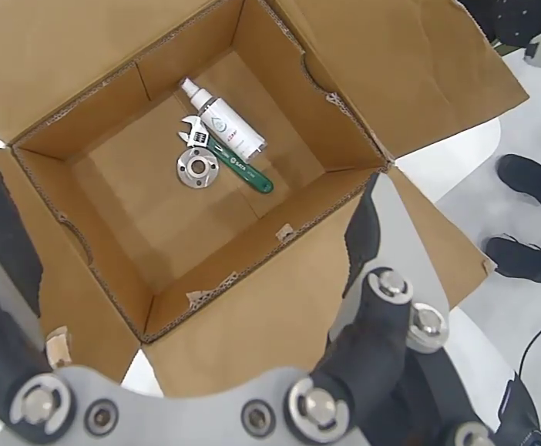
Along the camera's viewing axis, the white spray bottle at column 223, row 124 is 19 inches out.
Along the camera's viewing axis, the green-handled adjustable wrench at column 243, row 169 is 20 inches out.
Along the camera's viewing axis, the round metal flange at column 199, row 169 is 20 inches out.
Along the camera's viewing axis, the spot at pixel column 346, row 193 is 16 inches out.
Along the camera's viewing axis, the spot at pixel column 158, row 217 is 20 inches out.
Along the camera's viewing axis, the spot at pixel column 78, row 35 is 11 inches out.
